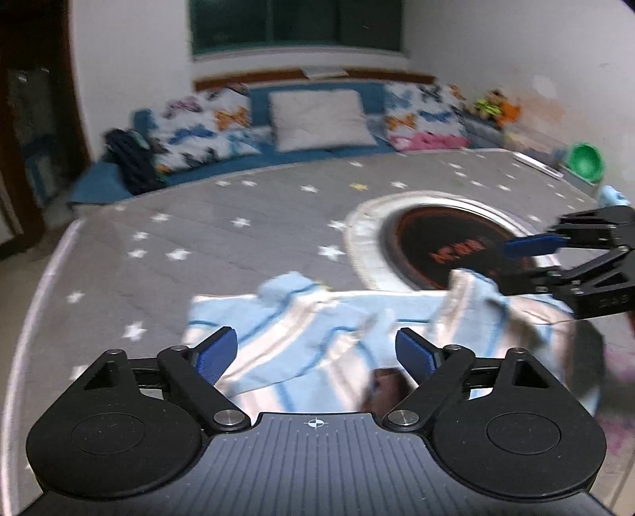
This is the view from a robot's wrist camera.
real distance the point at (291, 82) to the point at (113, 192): 131 cm
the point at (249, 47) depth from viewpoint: 197 cm
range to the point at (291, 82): 169 cm
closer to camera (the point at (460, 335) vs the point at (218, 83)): The point at (460, 335)
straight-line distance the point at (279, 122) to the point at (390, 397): 174 cm
